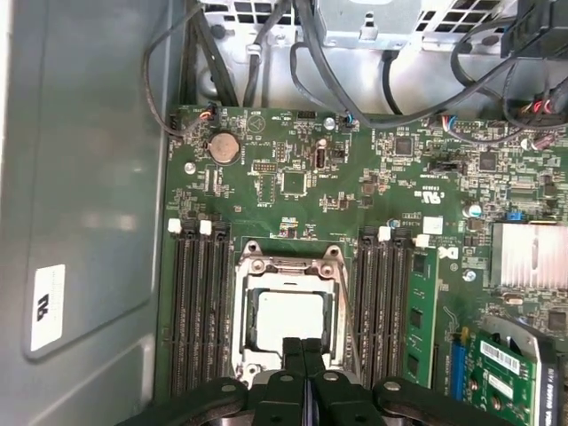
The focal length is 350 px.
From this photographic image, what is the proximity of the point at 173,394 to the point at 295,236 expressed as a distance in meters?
0.137

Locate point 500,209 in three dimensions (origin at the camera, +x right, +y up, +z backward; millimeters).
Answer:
(150, 5, -238)

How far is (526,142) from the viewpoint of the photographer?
239 mm

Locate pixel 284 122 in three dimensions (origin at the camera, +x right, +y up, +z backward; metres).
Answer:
(0.002, 0.065, -0.243)

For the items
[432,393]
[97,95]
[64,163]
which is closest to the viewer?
[432,393]

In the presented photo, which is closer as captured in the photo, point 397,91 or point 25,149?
point 25,149

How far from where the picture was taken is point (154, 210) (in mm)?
233

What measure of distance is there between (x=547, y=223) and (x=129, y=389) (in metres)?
0.289

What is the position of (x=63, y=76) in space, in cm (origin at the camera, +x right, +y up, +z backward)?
(-8.3, 5.3, -13.2)

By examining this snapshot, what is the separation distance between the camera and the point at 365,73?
0.831 feet

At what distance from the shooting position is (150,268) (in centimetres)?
23.1

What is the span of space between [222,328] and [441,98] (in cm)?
22.6

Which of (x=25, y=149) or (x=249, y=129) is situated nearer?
(x=25, y=149)

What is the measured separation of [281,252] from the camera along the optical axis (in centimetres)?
24.1

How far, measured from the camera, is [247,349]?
23.2 centimetres

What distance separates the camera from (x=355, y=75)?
0.254m

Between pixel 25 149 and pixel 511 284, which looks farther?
pixel 511 284

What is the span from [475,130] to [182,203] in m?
0.208

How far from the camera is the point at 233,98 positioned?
10.03 inches

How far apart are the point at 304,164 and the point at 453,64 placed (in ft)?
0.386

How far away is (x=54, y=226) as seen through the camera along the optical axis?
5.26 inches

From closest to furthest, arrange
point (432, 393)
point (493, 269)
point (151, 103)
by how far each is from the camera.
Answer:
point (432, 393), point (151, 103), point (493, 269)

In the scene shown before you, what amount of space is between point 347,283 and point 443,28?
0.618 feet
